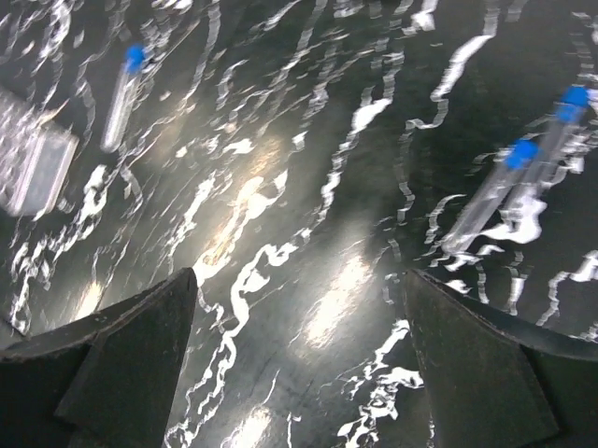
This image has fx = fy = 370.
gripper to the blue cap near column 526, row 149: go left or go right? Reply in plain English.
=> Relative to the gripper, the blue cap near column 526, row 149 is on the right.
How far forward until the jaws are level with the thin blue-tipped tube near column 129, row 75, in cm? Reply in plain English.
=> Depth-wise, along the approach, the thin blue-tipped tube near column 129, row 75 lies in front of the fingers by 21.8 cm.
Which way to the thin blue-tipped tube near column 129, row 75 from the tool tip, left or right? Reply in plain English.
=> Relative to the gripper, the thin blue-tipped tube near column 129, row 75 is on the left.
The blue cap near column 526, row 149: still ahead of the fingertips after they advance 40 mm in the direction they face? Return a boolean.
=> true
